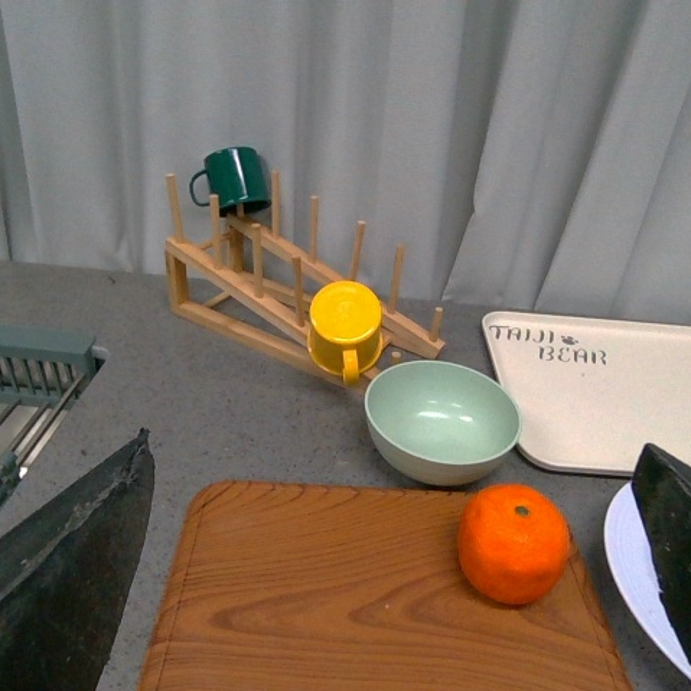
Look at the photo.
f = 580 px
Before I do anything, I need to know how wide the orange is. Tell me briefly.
Approximately 71 mm.
